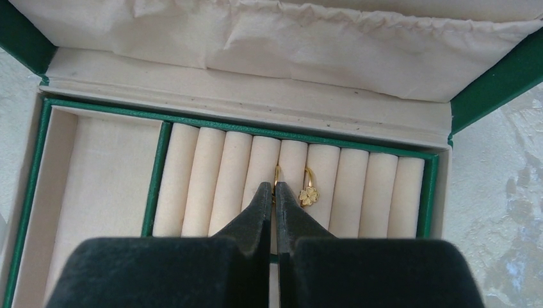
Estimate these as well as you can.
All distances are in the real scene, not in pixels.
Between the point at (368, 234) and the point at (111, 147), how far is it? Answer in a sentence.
The point at (111, 147) and the point at (368, 234) are 15.6 centimetres apart.
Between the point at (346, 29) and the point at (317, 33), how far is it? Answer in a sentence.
The point at (317, 33) and the point at (346, 29) are 1.1 centimetres apart.
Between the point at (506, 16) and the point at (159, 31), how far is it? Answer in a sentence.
The point at (159, 31) and the point at (506, 16) are 13.6 centimetres apart.
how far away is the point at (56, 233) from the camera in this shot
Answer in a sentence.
Measured from the camera, the point at (56, 233) is 16.1 centimetres away.
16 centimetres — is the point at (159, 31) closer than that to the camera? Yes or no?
yes
